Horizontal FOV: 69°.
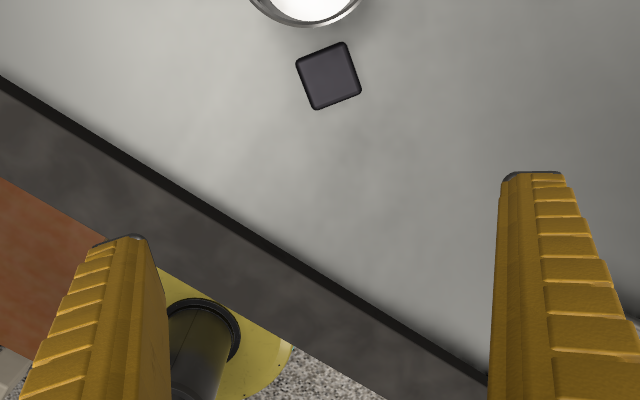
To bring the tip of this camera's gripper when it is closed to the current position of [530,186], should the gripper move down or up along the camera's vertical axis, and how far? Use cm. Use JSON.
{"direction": "up", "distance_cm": 1.8}

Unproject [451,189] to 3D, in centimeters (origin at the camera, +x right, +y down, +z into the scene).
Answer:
(11.8, -0.9, 42.3)

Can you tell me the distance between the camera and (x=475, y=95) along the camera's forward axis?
1.296 feet

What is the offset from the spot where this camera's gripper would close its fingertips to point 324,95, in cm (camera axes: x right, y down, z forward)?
(0.2, -10.0, 21.9)

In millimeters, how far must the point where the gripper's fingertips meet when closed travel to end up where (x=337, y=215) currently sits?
266

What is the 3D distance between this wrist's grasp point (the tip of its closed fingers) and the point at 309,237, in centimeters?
27.4

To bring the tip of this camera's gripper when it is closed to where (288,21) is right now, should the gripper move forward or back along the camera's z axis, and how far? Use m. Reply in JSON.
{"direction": "forward", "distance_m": 0.119}

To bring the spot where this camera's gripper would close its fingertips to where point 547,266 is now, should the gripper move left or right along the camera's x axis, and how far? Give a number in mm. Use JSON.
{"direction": "right", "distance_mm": 46}

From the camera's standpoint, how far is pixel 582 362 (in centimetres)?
7.2

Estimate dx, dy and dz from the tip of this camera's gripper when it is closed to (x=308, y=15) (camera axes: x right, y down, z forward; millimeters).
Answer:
(-11, -159, 202)

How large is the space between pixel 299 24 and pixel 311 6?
0.300 feet

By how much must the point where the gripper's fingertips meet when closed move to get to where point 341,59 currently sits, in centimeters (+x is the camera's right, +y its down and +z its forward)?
(1.6, -12.6, 20.9)

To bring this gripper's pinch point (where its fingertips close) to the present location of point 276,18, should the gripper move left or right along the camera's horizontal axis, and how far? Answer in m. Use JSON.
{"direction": "left", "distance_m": 0.028}

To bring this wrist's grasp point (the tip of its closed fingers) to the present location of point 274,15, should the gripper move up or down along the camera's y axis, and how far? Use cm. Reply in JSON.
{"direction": "up", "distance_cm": 12.6}

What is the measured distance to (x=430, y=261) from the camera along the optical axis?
0.448 m

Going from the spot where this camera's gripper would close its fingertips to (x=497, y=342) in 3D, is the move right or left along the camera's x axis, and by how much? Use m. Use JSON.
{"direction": "right", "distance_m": 0.030}

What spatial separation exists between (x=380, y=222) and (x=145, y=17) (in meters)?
0.264

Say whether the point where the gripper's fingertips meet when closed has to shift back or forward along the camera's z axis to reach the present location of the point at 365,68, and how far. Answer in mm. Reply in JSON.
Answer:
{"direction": "forward", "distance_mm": 221}

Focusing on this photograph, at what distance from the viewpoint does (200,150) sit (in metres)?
0.414
